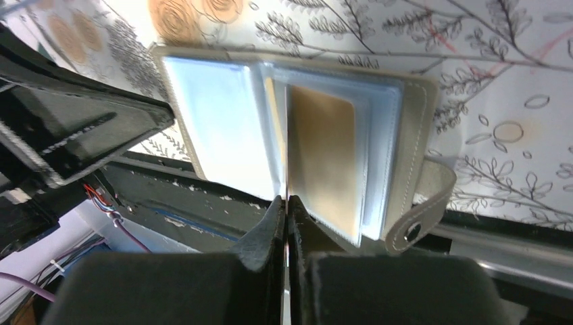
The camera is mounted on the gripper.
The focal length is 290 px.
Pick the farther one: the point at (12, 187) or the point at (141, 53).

The point at (141, 53).

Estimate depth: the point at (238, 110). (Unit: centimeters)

16.7 centimeters.

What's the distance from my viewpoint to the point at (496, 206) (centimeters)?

12.9 centimeters.

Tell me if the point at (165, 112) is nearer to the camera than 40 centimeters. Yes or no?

Yes.

